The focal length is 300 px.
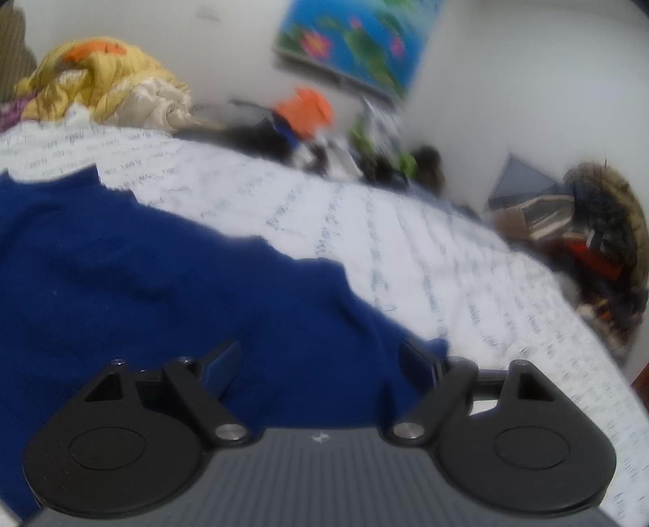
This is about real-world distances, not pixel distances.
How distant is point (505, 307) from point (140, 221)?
0.457 meters

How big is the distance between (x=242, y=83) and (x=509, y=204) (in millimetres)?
1958

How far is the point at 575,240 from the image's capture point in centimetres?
112.1

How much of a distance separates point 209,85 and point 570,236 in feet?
7.901

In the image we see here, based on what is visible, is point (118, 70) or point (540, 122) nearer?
point (118, 70)

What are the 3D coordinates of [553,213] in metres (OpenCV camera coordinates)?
(1.183, -0.296, 1.185)

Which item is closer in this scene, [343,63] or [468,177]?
[343,63]

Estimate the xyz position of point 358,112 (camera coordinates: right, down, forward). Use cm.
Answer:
(30.9, -131.5, 223.4)

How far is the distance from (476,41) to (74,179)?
126.13 inches

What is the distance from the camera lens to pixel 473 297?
35.9 cm

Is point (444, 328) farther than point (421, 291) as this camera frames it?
No

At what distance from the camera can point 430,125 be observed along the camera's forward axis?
8.263ft

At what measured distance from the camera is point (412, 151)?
2.588 metres

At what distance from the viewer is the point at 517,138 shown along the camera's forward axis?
1.817m

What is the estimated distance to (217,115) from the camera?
834 millimetres

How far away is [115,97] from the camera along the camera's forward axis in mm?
563

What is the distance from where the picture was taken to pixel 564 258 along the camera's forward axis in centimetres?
120.9

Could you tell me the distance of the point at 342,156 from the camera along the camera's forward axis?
2.526 feet

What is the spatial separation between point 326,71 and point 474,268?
2.142 meters

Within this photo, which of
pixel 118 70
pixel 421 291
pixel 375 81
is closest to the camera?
pixel 421 291

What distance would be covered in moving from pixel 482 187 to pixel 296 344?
99.31 inches

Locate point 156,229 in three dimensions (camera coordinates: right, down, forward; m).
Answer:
(-0.146, -0.038, 0.238)

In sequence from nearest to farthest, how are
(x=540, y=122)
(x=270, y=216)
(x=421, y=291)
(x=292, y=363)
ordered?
(x=292, y=363) → (x=421, y=291) → (x=270, y=216) → (x=540, y=122)
